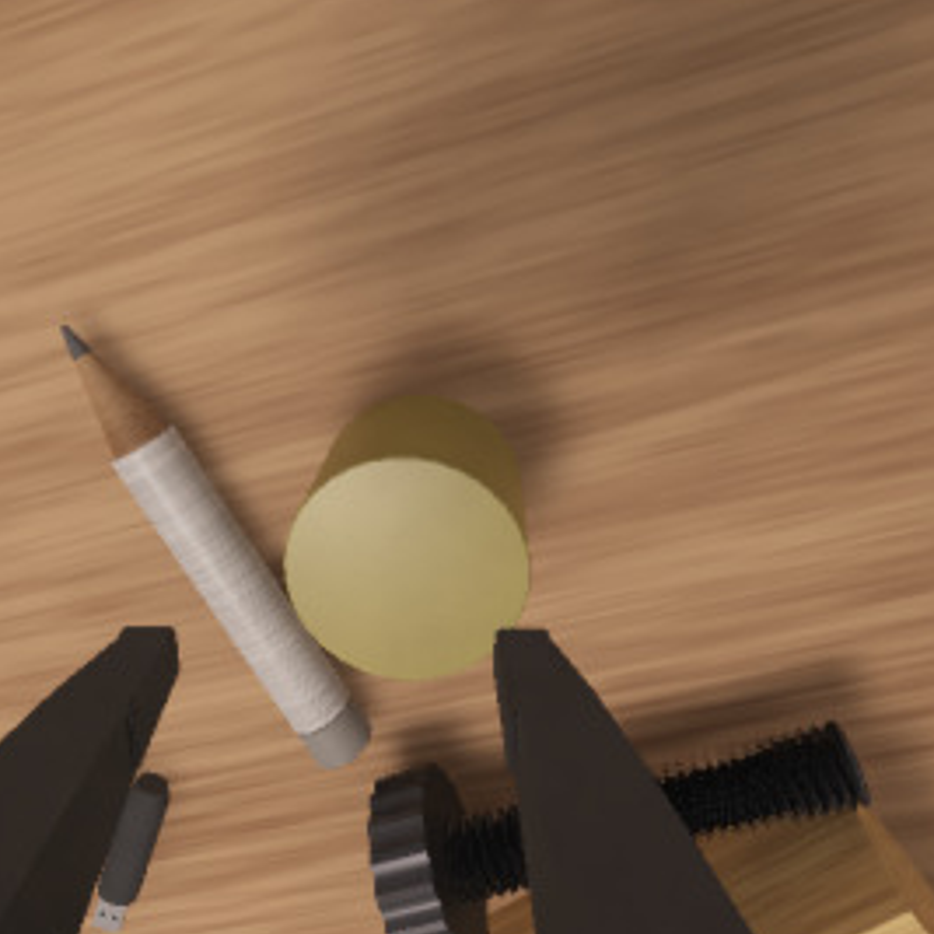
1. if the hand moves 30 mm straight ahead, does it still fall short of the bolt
yes
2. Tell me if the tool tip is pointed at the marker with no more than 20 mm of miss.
no
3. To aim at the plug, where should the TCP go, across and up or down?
left by 66 mm and down by 120 mm
